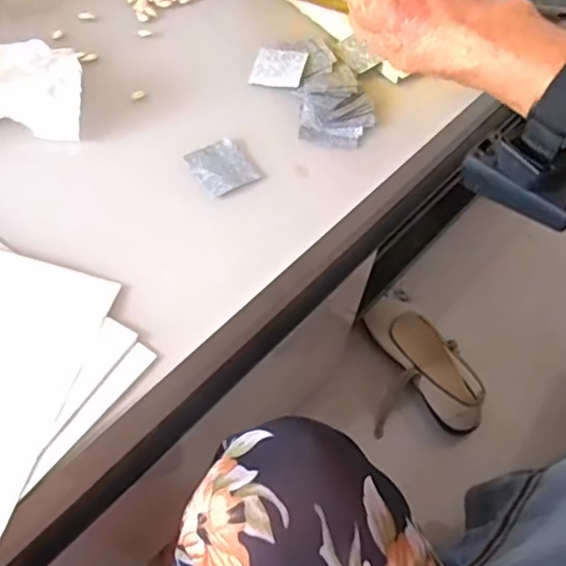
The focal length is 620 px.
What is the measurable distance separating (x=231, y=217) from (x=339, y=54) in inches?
7.12

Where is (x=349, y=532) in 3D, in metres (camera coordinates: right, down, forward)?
(0.029, 0.111, 0.277)

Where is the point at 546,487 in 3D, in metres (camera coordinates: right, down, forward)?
(0.208, 0.161, 0.494)

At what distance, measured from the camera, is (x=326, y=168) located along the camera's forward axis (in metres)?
0.435

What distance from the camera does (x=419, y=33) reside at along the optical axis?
357 millimetres

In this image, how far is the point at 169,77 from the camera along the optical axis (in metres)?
0.471

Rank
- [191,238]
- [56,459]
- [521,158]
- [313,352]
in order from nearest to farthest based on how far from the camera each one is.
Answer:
[56,459]
[521,158]
[191,238]
[313,352]

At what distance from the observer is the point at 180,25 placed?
505mm

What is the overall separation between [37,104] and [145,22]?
0.136m

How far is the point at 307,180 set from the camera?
42.8 cm

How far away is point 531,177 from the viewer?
343 millimetres

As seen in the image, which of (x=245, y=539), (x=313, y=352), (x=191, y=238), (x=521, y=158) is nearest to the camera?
(x=245, y=539)

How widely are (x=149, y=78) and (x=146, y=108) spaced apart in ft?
0.101

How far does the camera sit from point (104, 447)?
1.288 feet

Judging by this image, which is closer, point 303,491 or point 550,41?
point 303,491

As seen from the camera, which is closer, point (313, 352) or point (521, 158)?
point (521, 158)

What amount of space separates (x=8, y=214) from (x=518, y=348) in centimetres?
80.2

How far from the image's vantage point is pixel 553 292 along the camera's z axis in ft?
2.923

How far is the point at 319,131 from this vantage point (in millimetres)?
447

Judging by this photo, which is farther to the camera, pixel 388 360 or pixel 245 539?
pixel 388 360

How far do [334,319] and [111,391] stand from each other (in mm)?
520

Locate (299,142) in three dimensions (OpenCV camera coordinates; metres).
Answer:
(0.011, -0.100, 0.443)

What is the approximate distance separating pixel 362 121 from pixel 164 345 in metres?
0.223
